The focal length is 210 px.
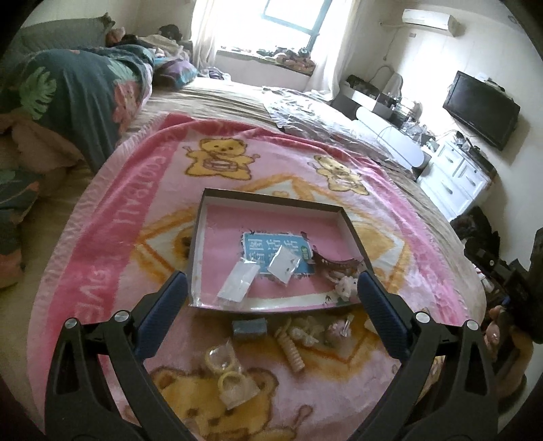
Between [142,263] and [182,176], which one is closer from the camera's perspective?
[142,263]

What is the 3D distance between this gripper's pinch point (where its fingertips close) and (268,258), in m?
0.212

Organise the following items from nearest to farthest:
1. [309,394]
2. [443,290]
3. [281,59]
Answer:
[309,394]
[443,290]
[281,59]

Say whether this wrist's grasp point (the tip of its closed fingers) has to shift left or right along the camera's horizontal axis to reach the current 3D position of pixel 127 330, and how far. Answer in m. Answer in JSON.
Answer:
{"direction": "left", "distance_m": 0.056}

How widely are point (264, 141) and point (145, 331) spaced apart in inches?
26.36

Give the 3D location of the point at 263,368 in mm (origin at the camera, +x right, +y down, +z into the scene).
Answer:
(-10, 190, 210)

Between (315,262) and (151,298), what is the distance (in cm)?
29.8

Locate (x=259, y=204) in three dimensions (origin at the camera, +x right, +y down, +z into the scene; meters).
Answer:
(-0.024, -0.024, 0.412)

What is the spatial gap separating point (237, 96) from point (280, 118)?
0.373 metres

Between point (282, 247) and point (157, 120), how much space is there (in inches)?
21.14

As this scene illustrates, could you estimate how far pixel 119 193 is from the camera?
341mm

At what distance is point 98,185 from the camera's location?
0.314m

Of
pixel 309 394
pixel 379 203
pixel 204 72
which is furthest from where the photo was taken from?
pixel 204 72

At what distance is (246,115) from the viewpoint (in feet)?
2.748

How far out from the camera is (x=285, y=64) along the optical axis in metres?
2.222

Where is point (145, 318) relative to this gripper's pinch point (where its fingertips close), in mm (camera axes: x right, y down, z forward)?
(-51, 7, -64)

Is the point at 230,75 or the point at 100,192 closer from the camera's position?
the point at 100,192

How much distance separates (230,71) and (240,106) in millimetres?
1834

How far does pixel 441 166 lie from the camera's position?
1.250 metres

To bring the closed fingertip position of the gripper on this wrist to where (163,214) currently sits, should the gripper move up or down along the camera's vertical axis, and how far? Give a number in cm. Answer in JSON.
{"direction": "up", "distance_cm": 3.9}

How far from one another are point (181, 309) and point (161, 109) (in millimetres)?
797

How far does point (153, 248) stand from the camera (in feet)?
0.961

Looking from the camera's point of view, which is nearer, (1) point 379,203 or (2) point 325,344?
(2) point 325,344

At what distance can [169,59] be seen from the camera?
93.6cm

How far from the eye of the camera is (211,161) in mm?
502

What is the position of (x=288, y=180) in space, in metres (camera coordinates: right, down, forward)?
(0.045, -0.092, 0.533)

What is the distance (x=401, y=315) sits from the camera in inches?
2.66
